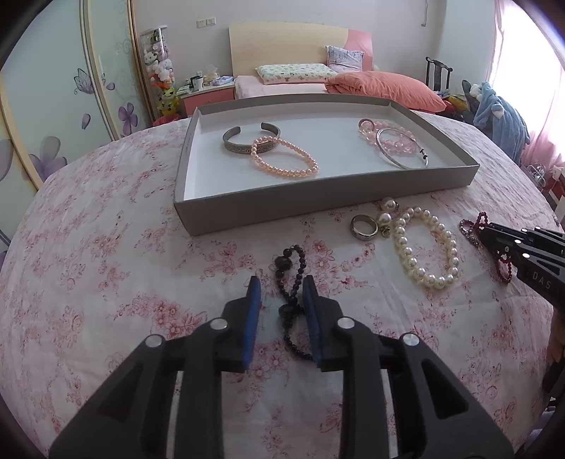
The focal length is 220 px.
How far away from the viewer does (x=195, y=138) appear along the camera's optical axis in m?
0.230

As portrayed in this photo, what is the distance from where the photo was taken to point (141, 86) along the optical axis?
137.5cm

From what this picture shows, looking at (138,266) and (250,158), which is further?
(250,158)

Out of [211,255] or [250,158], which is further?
[250,158]

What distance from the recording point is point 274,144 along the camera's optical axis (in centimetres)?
22.6

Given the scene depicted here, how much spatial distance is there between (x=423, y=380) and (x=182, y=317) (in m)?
0.126

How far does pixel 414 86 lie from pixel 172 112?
195.7 centimetres

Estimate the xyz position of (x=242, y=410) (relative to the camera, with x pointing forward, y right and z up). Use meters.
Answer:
(0.082, -0.020, -0.094)

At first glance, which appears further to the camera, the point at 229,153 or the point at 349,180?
the point at 229,153

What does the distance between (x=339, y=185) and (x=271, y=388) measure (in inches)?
5.31

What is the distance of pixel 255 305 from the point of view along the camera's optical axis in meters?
0.094

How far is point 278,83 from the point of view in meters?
1.428

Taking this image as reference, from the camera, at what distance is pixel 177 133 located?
27.6 centimetres

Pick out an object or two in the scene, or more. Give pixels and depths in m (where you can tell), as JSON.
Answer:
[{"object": "white pearl bracelet", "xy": [426, 247]}, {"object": "silver bangle", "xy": [403, 152]}, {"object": "orange pillow", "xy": [385, 90], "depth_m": 0.927}, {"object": "pink pearl bracelet", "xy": [284, 161]}, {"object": "black bead bracelet", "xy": [291, 279]}, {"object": "metal cuff", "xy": [247, 139]}]

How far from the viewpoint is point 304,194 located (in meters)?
0.146

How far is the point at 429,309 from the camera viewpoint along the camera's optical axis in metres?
0.114

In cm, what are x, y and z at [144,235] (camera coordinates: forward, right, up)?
(15.5, -11.4, -0.4)
